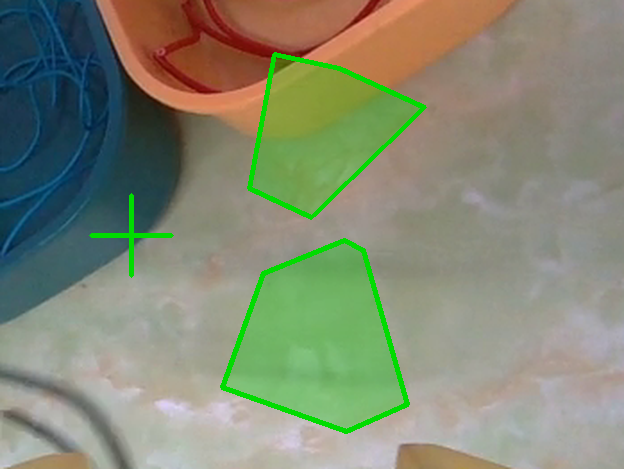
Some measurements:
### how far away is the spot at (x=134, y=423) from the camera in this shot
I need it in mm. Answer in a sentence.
The distance from the camera to the spot at (x=134, y=423) is 284 mm.

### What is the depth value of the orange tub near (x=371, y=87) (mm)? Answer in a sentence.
The range from the camera to the orange tub near (x=371, y=87) is 261 mm.

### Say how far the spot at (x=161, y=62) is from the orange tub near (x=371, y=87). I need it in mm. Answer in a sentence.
Going straight from the spot at (x=161, y=62) to the orange tub near (x=371, y=87) covers 79 mm.

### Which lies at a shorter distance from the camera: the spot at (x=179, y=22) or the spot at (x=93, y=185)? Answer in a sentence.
Depth-wise, of the spot at (x=179, y=22) and the spot at (x=93, y=185), the nearer is the spot at (x=93, y=185).

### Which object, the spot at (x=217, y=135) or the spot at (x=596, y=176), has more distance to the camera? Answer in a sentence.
Measured from the camera, the farther of the spot at (x=217, y=135) and the spot at (x=596, y=176) is the spot at (x=217, y=135).

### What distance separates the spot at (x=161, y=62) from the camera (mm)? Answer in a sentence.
The spot at (x=161, y=62) lies at roughly 259 mm from the camera.

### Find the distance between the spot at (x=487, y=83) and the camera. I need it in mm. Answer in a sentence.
From the lens, the spot at (x=487, y=83) is about 268 mm away.

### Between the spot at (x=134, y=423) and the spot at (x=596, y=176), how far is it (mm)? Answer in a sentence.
The segment joining the spot at (x=596, y=176) and the spot at (x=134, y=423) has a length of 199 mm.

